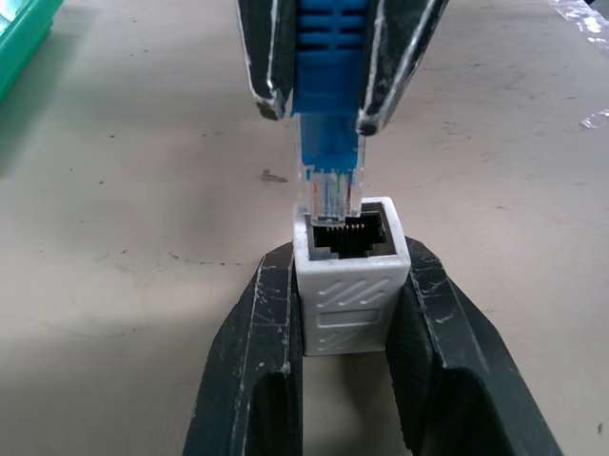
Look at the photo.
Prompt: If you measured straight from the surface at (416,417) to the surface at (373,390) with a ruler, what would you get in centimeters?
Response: 1.9 centimeters

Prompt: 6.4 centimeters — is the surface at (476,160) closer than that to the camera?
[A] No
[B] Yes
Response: [A] No

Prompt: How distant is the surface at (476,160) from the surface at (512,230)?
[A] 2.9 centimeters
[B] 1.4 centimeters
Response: [A] 2.9 centimeters

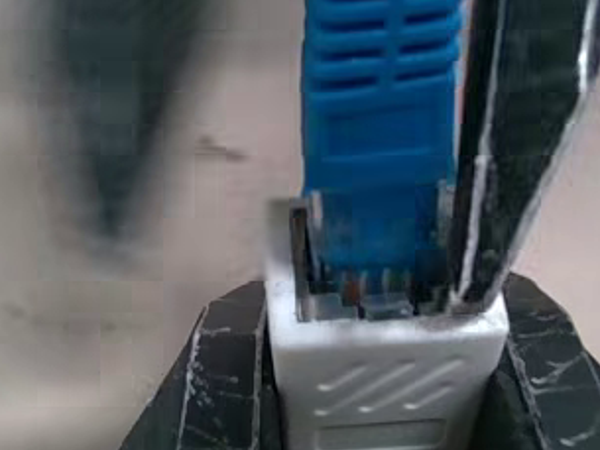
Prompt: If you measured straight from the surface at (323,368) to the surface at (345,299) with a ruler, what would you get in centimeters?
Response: 0.7 centimeters

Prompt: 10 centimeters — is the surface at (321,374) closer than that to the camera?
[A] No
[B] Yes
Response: [B] Yes

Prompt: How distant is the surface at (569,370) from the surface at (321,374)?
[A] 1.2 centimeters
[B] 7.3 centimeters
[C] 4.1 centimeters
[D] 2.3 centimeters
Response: [D] 2.3 centimeters

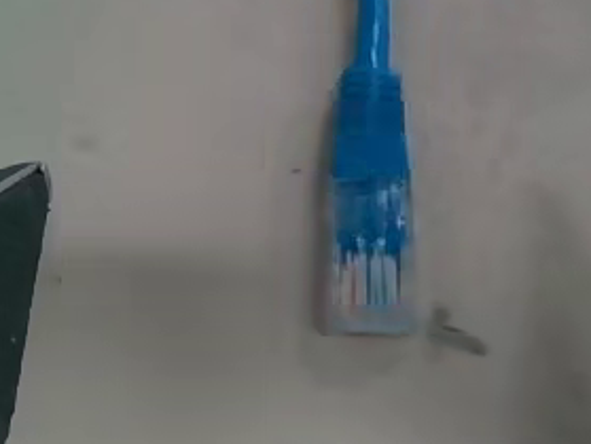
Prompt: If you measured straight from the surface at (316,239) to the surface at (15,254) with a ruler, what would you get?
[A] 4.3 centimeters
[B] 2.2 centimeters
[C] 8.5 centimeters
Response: [A] 4.3 centimeters

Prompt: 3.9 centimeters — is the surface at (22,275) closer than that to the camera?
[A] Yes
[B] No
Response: [B] No

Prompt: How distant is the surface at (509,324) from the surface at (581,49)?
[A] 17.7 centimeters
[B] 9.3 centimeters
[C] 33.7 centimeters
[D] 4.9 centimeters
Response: [D] 4.9 centimeters

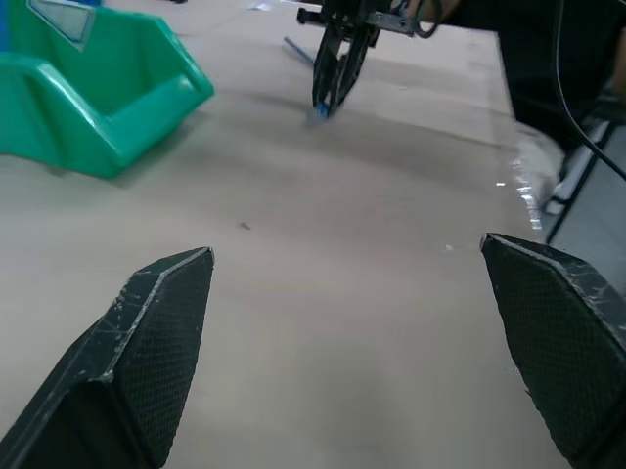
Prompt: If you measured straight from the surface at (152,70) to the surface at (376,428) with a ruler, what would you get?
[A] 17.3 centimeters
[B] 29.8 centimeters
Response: [B] 29.8 centimeters

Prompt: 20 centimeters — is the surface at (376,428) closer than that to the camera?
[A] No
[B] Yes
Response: [B] Yes

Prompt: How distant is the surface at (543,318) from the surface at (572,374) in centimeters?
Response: 1.1 centimeters

